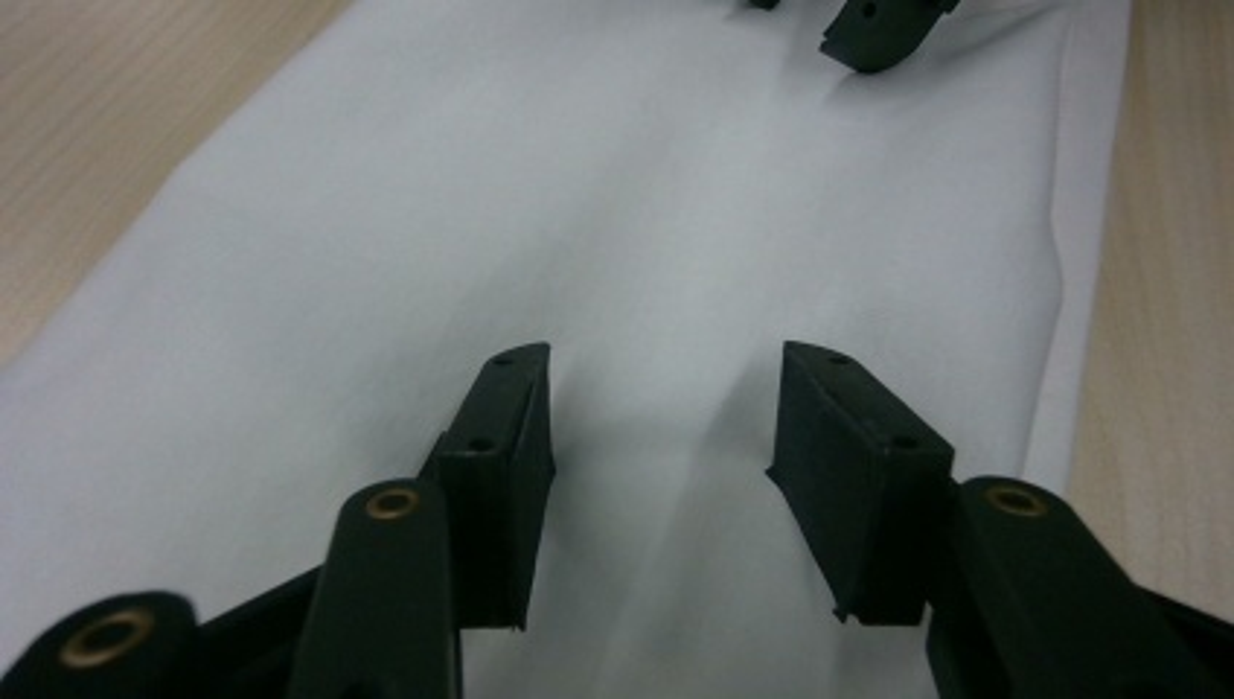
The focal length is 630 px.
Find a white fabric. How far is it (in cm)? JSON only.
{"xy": [598, 176], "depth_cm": 13.8}
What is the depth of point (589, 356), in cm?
10.5
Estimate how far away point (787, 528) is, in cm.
9.0
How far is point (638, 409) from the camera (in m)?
0.098
